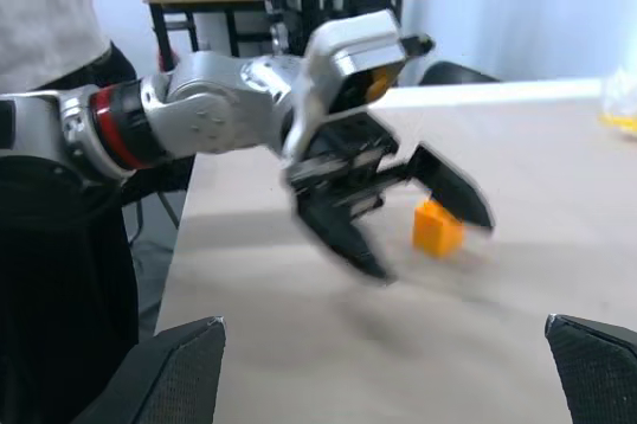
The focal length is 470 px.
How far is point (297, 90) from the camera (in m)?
0.26
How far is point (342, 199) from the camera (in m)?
0.29
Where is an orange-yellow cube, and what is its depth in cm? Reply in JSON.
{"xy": [437, 227], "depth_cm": 36.9}
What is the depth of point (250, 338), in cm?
31.3
